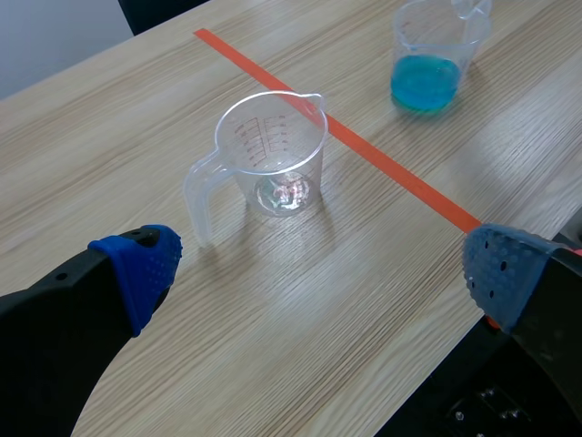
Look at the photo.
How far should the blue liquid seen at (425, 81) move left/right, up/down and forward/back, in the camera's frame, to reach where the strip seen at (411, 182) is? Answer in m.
0.020 left, then 0.109 down, then 0.015 back
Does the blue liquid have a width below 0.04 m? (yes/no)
no
